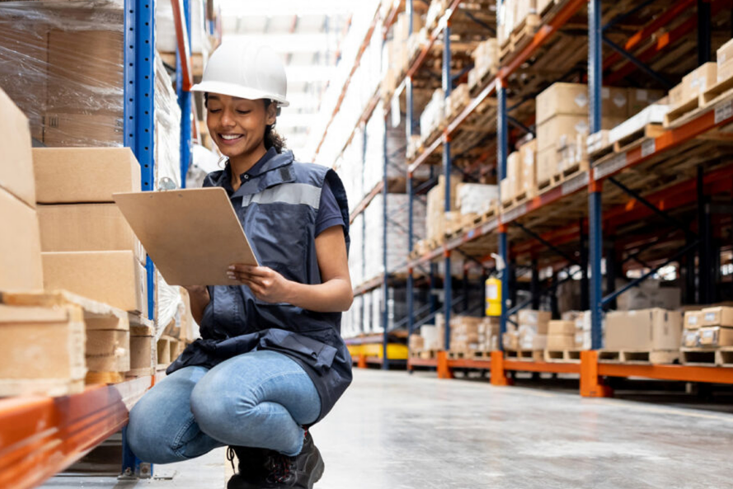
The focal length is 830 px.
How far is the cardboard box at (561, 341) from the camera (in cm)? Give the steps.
Opposite edges: (546, 342), (574, 342)
True size ≈ 29.4 cm
Size in pixels = 574 - 546 = 28 px
Depth = focal length * true size / size in pixels = 830 * 29.4 / 28 = 871.5 cm
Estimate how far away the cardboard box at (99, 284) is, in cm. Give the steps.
Opposite edges: (43, 282), (143, 281)
True size ≈ 25.1 cm
Size in pixels = sqrt((143 - 43)^2 + (282 - 281)^2) = 100 px
Depth = focal length * true size / size in pixels = 830 * 25.1 / 100 = 208.3 cm
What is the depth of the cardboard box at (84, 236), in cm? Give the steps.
Opposite edges: (39, 231), (141, 244)
True size ≈ 28.0 cm
Size in pixels = sqrt((141 - 39)^2 + (244 - 231)^2) = 103 px
Depth = focal length * true size / size in pixels = 830 * 28.0 / 103 = 225.6 cm
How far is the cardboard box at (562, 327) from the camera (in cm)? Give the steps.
Opposite edges: (547, 327), (575, 327)
True size ≈ 28.6 cm
Size in pixels = 575 - 547 = 28 px
Depth = focal length * true size / size in pixels = 830 * 28.6 / 28 = 847.8 cm
